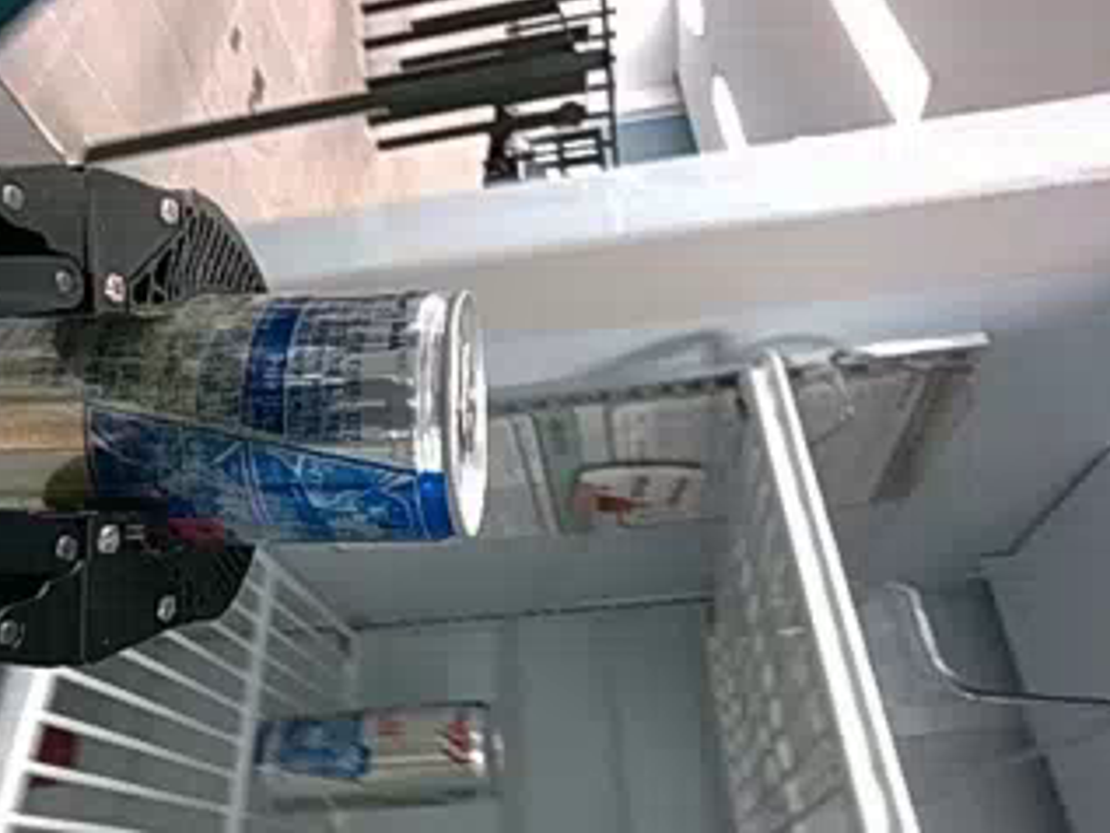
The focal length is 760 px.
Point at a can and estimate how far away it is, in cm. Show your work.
Pixel: (393, 754)
Opposite edges: (256, 765), (497, 750)
Size in the image = sqrt((497 - 256)**2 + (765 - 750)**2) = 241 px
Real size ~ 13.2 cm
Distance = focal length * real size / size in the image = 760 * 13.2 / 241 = 41.6 cm
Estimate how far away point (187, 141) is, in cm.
108.5
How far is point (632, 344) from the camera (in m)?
0.321
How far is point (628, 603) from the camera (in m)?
0.567
